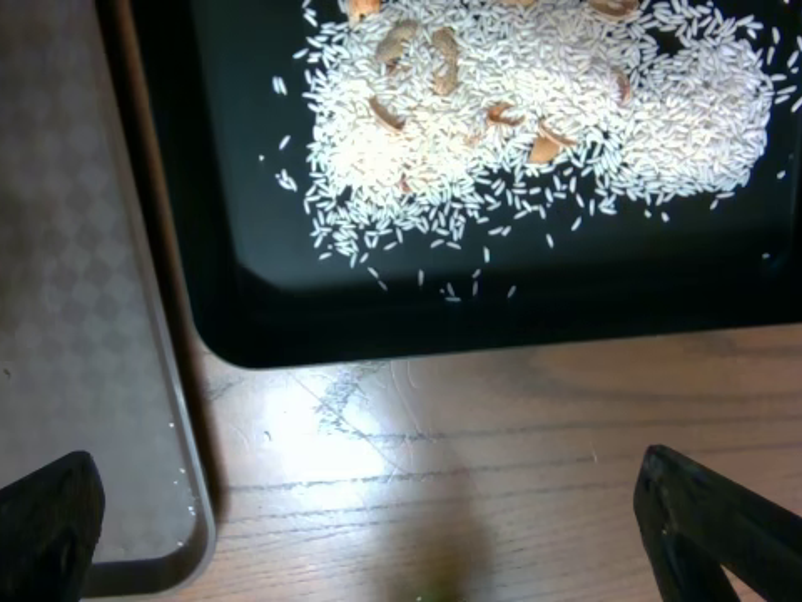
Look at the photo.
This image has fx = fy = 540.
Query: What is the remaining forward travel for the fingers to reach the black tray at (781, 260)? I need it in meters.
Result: Something like 0.154 meters.
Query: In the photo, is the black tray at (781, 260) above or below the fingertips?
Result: The black tray at (781, 260) appears above the fingertips in the photo.
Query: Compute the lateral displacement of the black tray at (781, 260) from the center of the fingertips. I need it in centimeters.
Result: From here, 18.8 centimeters to the right.
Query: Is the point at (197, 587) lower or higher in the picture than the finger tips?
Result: In the picture, the point at (197, 587) appears lower than the finger tips.
